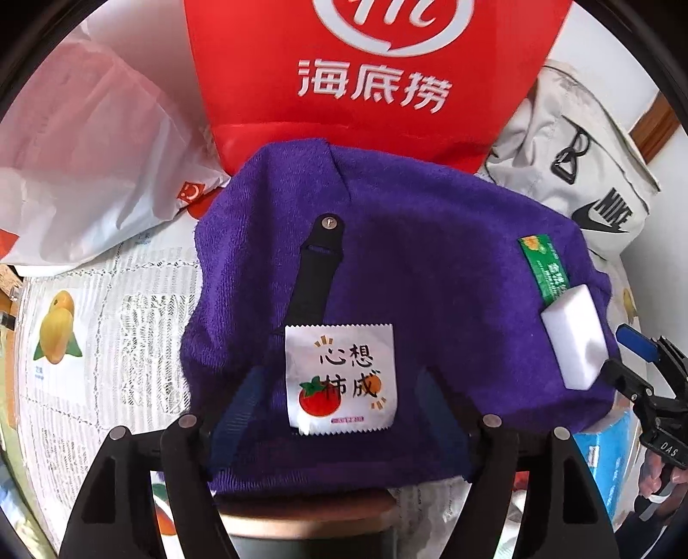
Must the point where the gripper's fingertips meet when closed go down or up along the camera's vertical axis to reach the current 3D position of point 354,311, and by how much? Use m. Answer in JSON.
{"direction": "up", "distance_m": 0.027}

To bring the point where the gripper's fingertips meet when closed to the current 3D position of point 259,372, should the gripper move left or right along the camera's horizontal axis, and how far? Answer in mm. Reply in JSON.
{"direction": "left", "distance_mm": 33}

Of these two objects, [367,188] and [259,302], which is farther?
[367,188]

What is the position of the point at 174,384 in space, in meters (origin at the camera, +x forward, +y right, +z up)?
(0.136, -0.103, -0.053)

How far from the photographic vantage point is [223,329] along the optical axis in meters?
0.118

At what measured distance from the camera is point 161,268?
0.158m

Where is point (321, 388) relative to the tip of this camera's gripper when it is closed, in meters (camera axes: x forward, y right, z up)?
(0.008, -0.010, -0.014)

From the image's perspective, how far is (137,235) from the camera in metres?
0.163

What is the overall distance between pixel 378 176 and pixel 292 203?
67 millimetres

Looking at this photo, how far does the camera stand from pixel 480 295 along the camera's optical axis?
0.594ft

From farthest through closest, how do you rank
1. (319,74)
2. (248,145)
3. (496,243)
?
(496,243) > (248,145) > (319,74)

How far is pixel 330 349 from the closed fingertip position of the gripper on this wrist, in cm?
2.0

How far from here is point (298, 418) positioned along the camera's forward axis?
0.429 feet

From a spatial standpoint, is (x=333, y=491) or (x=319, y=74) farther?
(x=319, y=74)

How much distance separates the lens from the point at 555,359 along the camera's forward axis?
17.3 centimetres

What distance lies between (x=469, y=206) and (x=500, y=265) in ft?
0.189

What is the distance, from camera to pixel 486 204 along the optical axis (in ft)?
0.641

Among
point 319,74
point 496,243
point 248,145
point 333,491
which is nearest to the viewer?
point 333,491

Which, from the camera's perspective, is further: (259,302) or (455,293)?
(455,293)

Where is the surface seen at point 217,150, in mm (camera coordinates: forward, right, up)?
(170, -97, 118)

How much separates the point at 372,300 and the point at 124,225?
0.179 metres

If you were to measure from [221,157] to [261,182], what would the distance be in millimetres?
65

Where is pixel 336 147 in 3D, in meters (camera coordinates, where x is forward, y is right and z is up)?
(0.165, -0.002, 0.106)

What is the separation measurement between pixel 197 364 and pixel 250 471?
0.175 ft

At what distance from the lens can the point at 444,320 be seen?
169mm

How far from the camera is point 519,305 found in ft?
0.604
